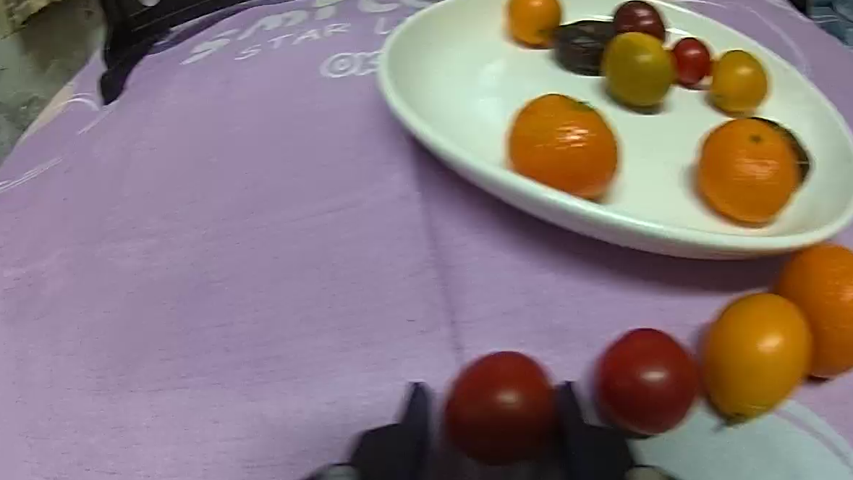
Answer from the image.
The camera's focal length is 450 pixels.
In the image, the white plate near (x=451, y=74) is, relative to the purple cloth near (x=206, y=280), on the right.
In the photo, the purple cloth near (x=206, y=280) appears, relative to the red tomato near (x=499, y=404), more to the left.
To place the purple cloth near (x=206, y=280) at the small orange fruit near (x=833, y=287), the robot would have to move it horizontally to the right in the image.
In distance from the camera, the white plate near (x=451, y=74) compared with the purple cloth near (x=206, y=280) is farther.
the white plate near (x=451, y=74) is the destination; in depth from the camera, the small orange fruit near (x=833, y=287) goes farther
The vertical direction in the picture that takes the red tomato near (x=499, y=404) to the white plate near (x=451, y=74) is up.
